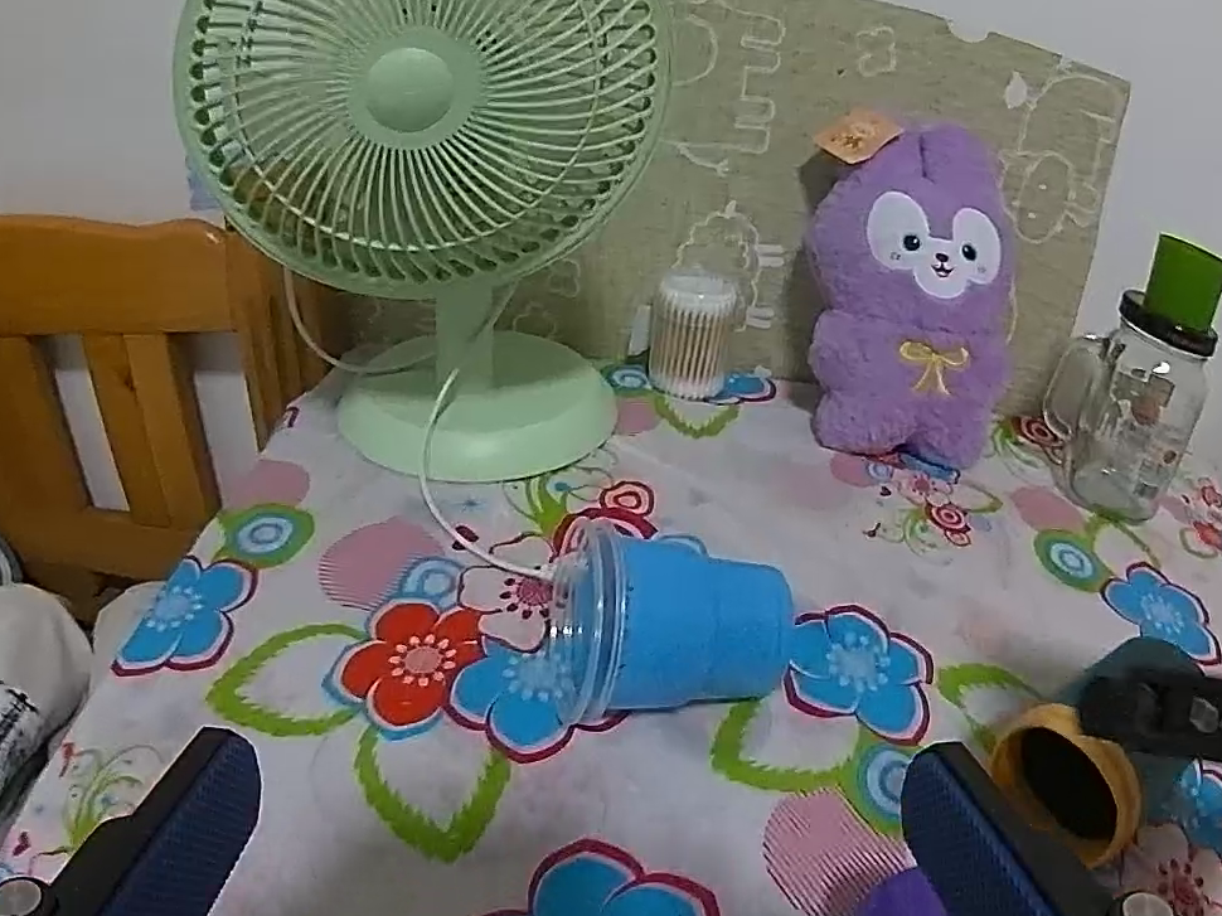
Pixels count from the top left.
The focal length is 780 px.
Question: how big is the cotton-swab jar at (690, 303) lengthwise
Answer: Approximately 8.7 centimeters.

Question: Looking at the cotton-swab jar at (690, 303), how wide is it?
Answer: Approximately 5.3 centimeters.

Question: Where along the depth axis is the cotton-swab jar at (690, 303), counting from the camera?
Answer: Approximately 48.5 centimeters.

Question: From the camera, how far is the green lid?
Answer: Approximately 34.4 centimeters.

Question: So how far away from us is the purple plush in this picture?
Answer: Approximately 41.7 centimeters.

